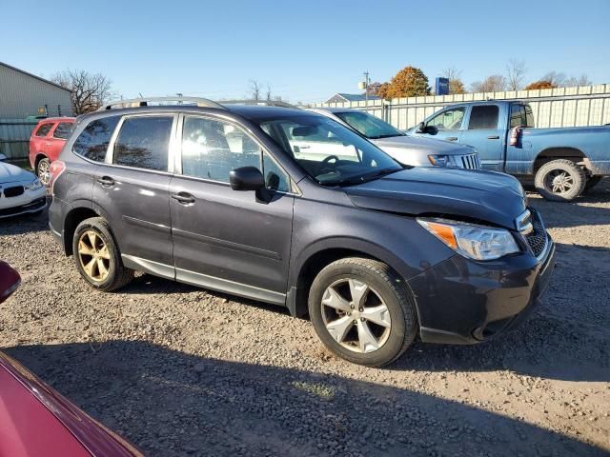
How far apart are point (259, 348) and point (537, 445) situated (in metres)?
1.94

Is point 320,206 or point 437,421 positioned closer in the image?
point 437,421

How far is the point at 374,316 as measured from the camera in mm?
3324

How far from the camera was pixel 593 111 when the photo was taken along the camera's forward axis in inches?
616

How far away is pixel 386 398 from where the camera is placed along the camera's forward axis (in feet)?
10.2

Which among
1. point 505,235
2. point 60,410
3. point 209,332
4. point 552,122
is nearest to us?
point 60,410

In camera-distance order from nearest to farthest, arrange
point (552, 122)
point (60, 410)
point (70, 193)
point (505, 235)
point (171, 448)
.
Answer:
point (60, 410)
point (171, 448)
point (505, 235)
point (70, 193)
point (552, 122)

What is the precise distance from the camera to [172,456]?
260 cm

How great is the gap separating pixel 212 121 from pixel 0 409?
2.95m

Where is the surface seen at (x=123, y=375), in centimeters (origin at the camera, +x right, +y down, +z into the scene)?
(-124, 101, 340)

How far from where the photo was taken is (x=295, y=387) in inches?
127

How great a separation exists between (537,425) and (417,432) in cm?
69

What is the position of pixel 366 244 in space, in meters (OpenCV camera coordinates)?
(0.40, 0.10, 3.26)

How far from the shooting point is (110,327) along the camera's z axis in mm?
4156

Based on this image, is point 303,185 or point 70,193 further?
point 70,193

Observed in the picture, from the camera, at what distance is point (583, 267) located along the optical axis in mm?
5441

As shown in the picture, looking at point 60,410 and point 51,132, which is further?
point 51,132

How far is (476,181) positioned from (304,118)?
5.30ft

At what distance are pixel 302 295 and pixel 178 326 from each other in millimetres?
1203

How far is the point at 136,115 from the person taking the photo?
467 centimetres

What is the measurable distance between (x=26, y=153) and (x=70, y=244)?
17.7m

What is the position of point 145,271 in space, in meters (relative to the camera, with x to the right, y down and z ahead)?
(-1.46, 0.40, 4.54)

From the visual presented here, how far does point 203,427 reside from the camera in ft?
9.30
